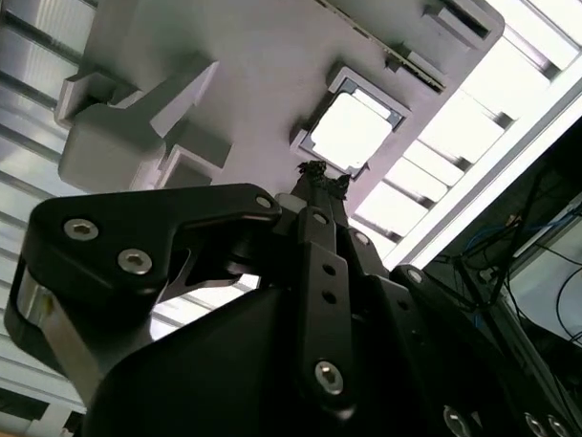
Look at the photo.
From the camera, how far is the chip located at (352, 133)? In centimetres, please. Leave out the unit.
25.2
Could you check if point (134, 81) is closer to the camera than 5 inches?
no
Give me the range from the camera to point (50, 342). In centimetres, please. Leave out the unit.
7.5
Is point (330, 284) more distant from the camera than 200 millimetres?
no
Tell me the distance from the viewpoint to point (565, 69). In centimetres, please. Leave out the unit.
24.9
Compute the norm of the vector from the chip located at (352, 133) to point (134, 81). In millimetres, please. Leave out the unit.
149
